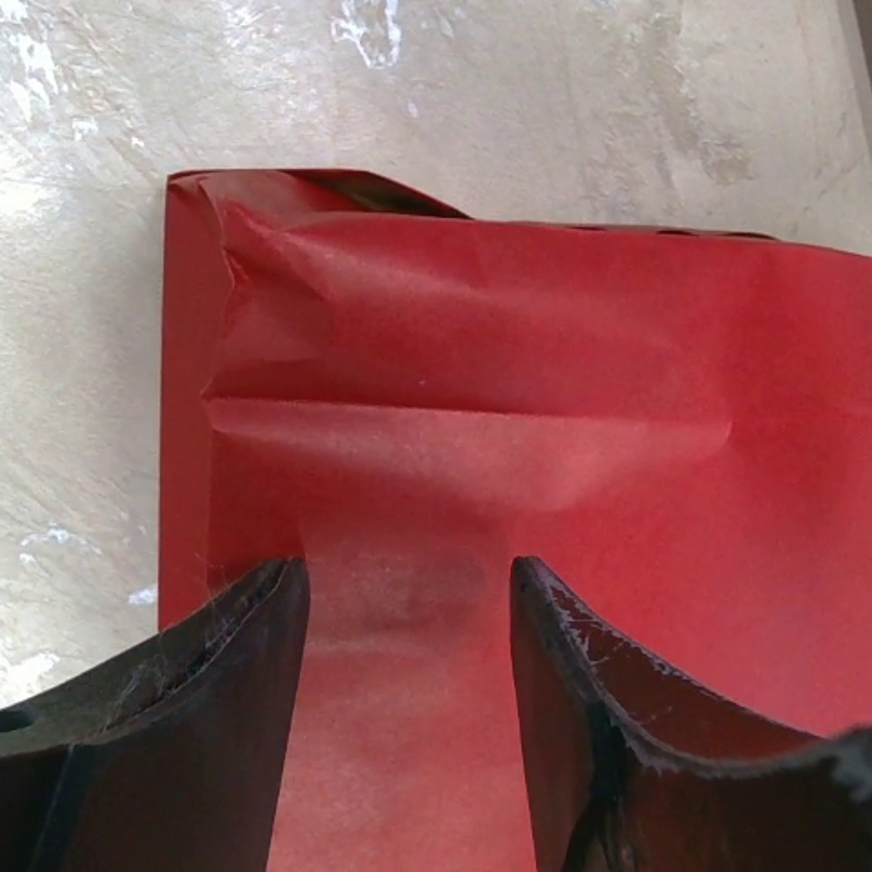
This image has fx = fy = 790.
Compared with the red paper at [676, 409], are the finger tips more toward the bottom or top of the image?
bottom

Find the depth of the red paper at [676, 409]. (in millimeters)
184

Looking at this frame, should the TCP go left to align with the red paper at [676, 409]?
no

